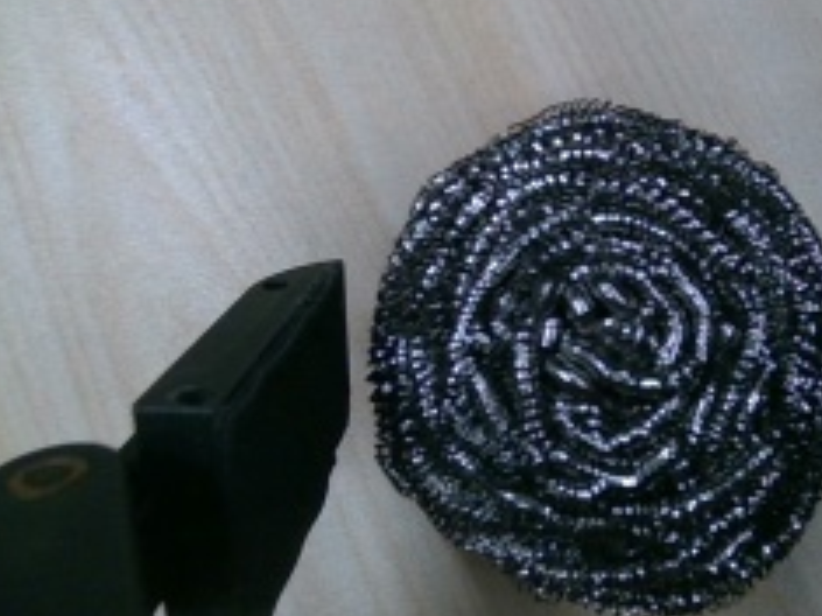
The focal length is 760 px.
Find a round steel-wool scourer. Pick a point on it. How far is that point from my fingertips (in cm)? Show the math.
Where the fingertips would meet: at (583, 295), depth ≈ 11.2 cm
Round steel-wool scourer: at (613, 330), depth ≈ 8.8 cm
Ahead = object depth - fingertip depth = 8.8 - 11.2 = -2.4 cm
Right of the fingertips ≈ 0.2 cm
Down from the fingertips ≈ 0.3 cm
Total distance = √(ahead² + right² + down²) = √((-2.4)² + 0.2² + 0.3²) = 2.4 cm
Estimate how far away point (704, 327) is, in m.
0.089
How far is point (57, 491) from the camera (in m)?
0.059
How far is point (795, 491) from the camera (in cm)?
8.9
